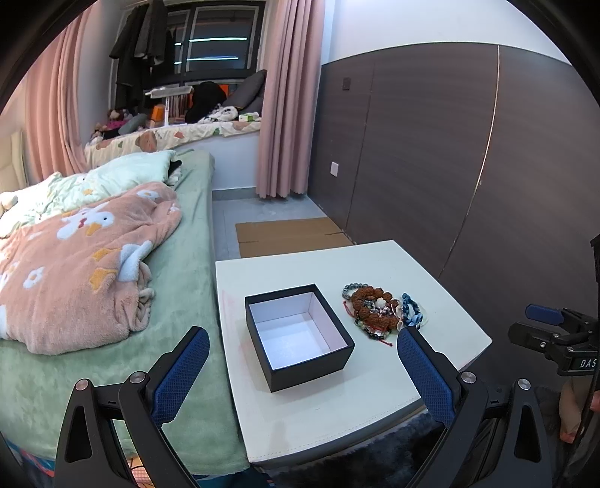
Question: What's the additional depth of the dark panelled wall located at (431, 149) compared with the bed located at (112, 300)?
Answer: 0.483 m

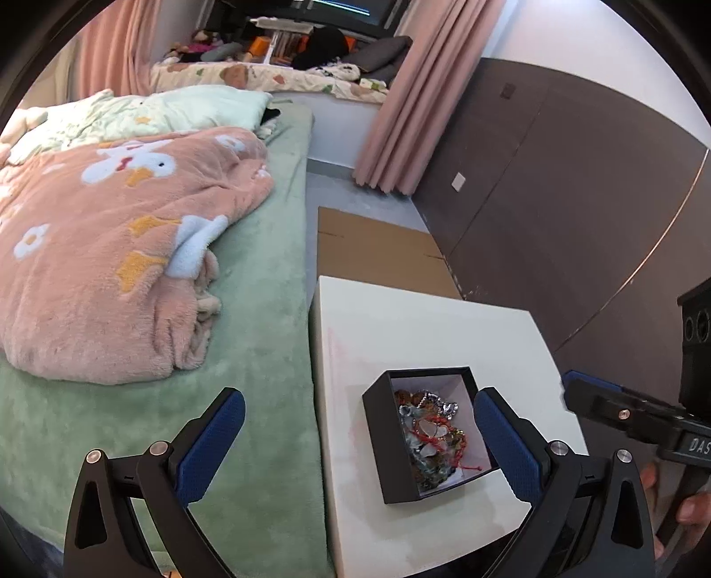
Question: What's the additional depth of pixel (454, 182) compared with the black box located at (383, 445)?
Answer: 1.121 m

